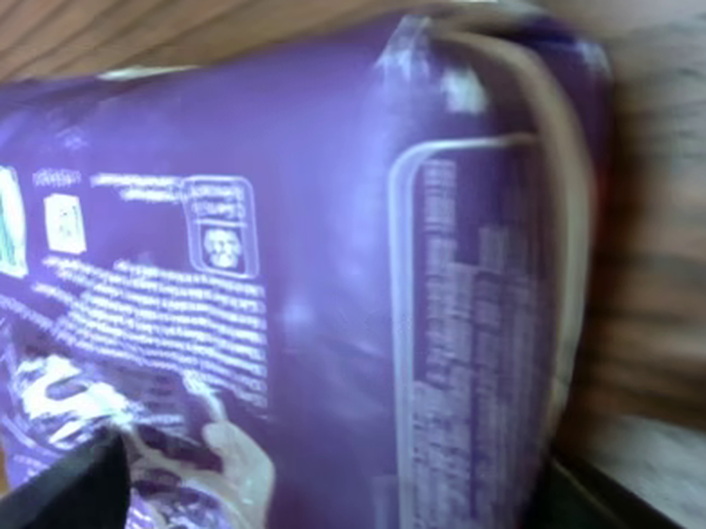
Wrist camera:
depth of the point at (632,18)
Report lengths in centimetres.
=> Around 8.7 cm.
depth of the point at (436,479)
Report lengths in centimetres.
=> Around 6.6 cm.
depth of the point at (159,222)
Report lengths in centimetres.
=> Around 7.7 cm.
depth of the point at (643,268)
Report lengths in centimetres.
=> Around 9.6 cm.
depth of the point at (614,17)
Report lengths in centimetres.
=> Around 8.8 cm.
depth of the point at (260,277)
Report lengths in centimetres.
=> Around 7.0 cm.
